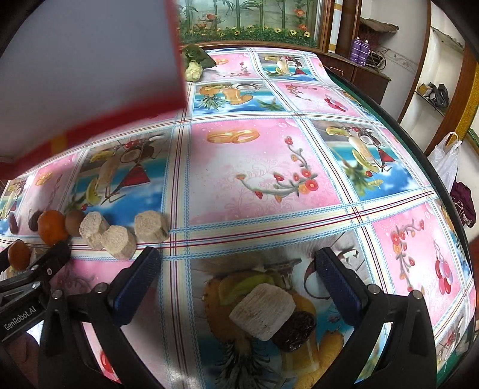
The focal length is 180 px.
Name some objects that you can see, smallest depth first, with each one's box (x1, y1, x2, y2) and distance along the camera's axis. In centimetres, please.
beige chunk: [229, 283, 295, 341]; 7.4 cm
black dried fruit: [272, 311, 316, 352]; 7.4 cm
beige chunk: [101, 226, 136, 260]; 10.3 cm
beige chunk: [79, 212, 109, 250]; 10.3 cm
beige chunk: [134, 210, 169, 243]; 11.1 cm
green leafy vegetable: [182, 44, 216, 69]; 26.4 cm

